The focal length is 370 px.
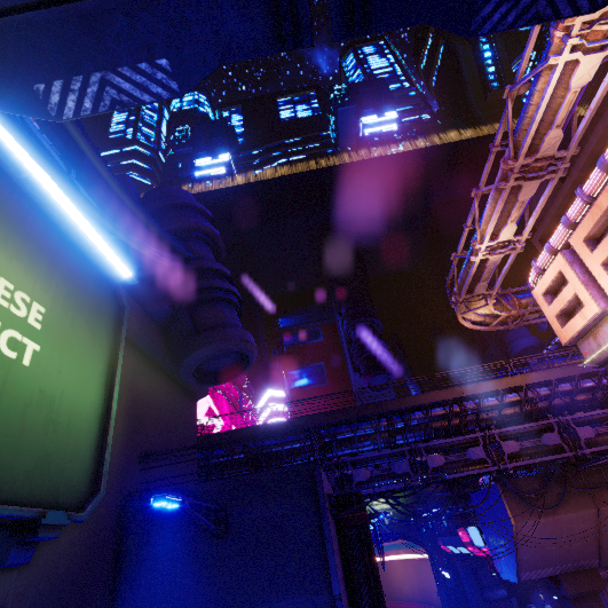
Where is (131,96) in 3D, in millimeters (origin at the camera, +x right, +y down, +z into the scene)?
(-1727, -2064, 3797)

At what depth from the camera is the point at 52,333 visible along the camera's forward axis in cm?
708

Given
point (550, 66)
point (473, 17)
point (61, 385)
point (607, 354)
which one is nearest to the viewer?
point (473, 17)

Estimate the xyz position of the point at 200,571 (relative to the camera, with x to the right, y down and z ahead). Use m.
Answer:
(-2.32, 6.08, 8.08)

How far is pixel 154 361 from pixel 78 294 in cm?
470

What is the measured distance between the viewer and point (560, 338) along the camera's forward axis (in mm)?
17971

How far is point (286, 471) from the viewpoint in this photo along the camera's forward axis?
355 inches

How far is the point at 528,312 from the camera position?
26.6 meters

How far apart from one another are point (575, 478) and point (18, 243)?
30.1m

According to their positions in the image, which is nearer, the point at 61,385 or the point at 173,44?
the point at 173,44

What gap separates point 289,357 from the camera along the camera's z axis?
7839 centimetres

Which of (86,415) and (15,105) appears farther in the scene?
(86,415)

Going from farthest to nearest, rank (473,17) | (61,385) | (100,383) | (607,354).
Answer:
(607,354) → (100,383) → (61,385) → (473,17)

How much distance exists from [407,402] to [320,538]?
678 inches

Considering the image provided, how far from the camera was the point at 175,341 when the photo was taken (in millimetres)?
11818

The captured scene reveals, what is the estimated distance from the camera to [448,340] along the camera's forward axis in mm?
75065

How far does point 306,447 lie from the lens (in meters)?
24.5

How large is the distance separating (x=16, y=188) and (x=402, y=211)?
7677 centimetres

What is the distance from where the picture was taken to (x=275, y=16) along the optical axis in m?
3.45

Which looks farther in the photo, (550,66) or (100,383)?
(550,66)

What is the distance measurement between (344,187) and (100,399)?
73.4 meters

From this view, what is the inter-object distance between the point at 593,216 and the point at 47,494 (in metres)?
19.4

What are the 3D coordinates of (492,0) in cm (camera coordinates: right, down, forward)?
(180, -287, 357)
